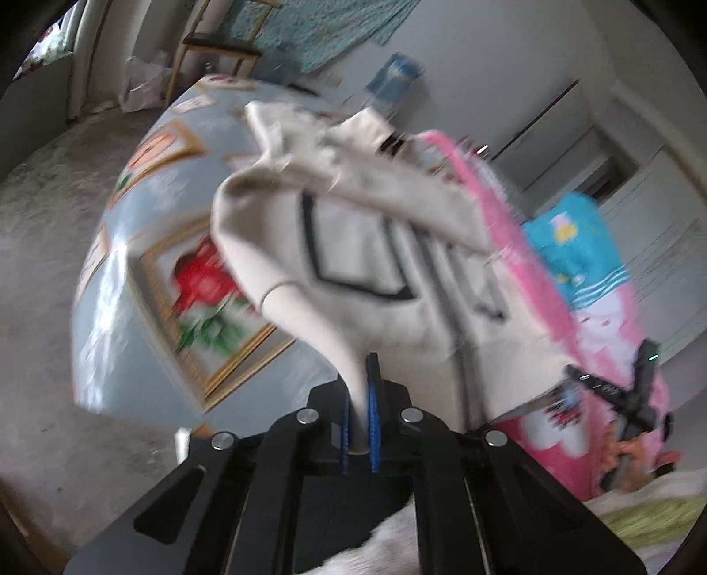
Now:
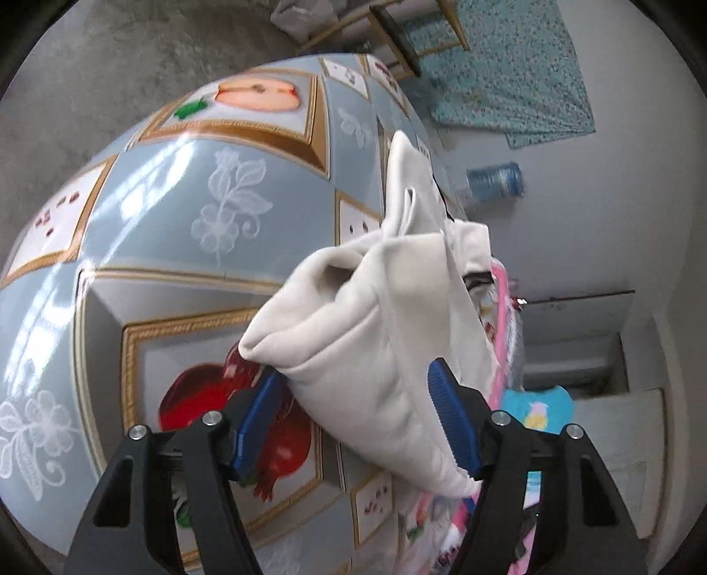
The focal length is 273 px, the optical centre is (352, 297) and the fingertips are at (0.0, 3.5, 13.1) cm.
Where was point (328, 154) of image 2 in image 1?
[206, 145]
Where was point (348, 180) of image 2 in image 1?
[228, 148]
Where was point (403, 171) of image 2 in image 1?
[264, 121]
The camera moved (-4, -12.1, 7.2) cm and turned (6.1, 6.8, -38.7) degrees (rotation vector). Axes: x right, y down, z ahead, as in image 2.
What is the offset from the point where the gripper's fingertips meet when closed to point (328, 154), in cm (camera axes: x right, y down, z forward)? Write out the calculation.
Same point in image 1: (206, 145)
Lens distortion: too large to triangulate
Depth by eye ~ 17.6 cm
Right of the camera ~ -1.7 cm
Down from the camera ~ -10.2 cm
Offset = (right, down, depth) - fingertips = (-1.7, -10.2, 17.6) - (0.0, 3.5, 13.1) = (-1.7, -13.7, 4.5) cm
Between the fingers? no
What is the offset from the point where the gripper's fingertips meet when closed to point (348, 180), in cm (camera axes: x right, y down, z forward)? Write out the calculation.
Same point in image 1: (228, 148)
Lens distortion: too large to triangulate
Depth by eye ~ 19.4 cm
Right of the camera ~ -0.3 cm
Down from the camera ~ -8.9 cm
Offset = (right, down, depth) - fingertips = (-0.3, -8.9, 19.4) - (0.0, 3.5, 13.1) = (-0.3, -12.4, 6.3) cm
Between the fingers? no
